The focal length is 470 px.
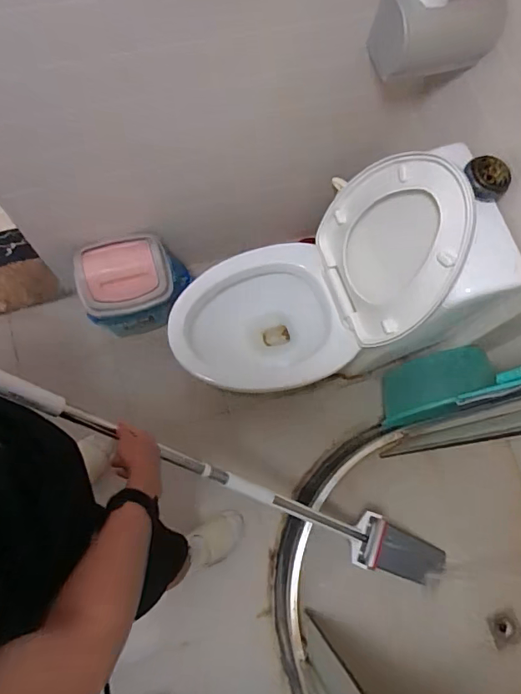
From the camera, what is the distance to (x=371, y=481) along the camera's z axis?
1409mm

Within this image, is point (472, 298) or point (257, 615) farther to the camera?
point (257, 615)

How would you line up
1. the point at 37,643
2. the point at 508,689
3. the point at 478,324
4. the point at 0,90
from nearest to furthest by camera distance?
the point at 37,643 → the point at 0,90 → the point at 478,324 → the point at 508,689

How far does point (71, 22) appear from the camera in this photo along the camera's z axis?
808mm

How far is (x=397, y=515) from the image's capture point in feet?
4.672

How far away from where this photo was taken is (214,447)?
1.475 m

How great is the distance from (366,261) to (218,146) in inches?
18.90

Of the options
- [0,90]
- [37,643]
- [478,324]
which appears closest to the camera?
[37,643]

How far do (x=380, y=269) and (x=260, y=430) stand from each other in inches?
26.40

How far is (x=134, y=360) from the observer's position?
5.026 feet

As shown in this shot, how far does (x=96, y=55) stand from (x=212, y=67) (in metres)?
0.224

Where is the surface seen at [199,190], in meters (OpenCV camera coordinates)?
(-0.172, -0.445, 1.323)

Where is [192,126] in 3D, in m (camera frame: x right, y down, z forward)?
(-0.164, -0.531, 1.119)

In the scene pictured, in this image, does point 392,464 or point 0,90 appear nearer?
point 0,90

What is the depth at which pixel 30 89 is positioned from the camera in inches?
34.13

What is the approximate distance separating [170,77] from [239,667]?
4.833 feet

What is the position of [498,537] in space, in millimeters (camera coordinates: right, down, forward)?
(674, 542, 1322)

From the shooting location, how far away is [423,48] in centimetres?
89.8

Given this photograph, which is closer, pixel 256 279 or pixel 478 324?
pixel 478 324

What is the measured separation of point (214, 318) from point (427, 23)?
0.885 m

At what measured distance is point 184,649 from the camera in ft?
4.230

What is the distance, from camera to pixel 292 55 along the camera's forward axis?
94.4cm

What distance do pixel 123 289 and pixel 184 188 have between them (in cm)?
33.5
